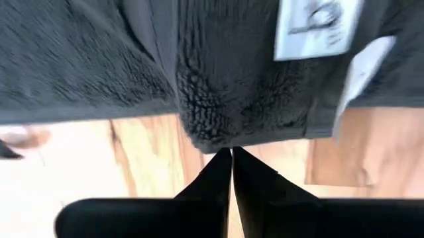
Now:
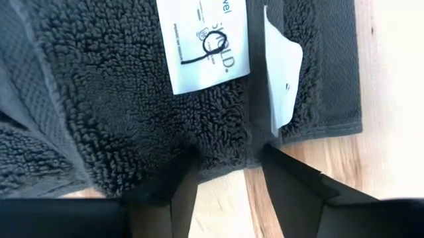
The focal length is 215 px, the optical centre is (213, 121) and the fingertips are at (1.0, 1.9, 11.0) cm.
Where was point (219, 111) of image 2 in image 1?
[303, 79]
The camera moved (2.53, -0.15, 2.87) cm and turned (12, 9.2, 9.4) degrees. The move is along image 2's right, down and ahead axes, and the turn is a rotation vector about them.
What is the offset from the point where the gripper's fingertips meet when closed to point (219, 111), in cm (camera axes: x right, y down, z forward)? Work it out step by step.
Same point in image 1: (303, 79)
Lens distortion: small
Corrected for the turn = (303, 79) rotated by (-12, -9.2, -9.4) degrees = (259, 115)
Disparity in x = 259 - 219 = 40 px
Pixels from centre = 259 - 213 = 46 px
Depth = (focal length * move right - pixels from centre * move ahead) / disparity = (215 * 2.53 - 46 * 2.87) / 40 = (543.95 - 132.02) / 40 = 411.93 / 40 = 10.3 cm
Right of the camera = (x - centre x) * depth / focal length = (219 - 213) * 10.3 / 215 = 0.3 cm
Down from the camera = (y - centre y) * depth / focal length = (111 - 121) * 10.3 / 215 = -0.5 cm
Offset = (right, down, depth) - fingertips = (0.3, -0.5, 10.3) - (1.0, 1.9, 11.0) = (-0.7, -2.4, -0.7) cm
Between the fingers? no
